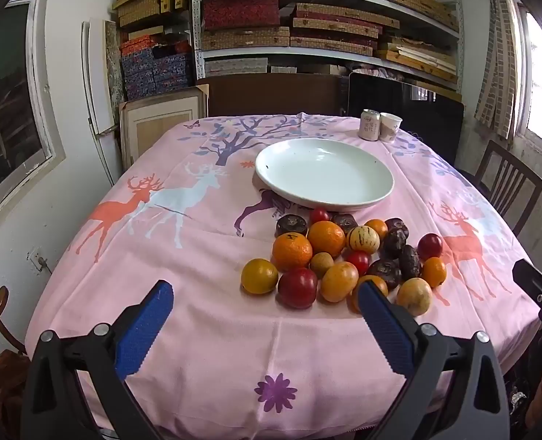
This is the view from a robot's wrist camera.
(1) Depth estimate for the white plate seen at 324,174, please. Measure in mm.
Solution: 424 mm from the camera.
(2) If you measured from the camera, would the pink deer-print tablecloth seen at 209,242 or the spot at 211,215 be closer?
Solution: That would be the pink deer-print tablecloth seen at 209,242.
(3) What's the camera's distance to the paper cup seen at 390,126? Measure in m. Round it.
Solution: Its depth is about 0.57 m.
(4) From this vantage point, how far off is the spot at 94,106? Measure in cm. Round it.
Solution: Its depth is about 96 cm.
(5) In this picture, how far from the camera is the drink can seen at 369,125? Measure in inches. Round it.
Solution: The depth is 23 in.
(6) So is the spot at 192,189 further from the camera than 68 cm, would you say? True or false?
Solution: False.
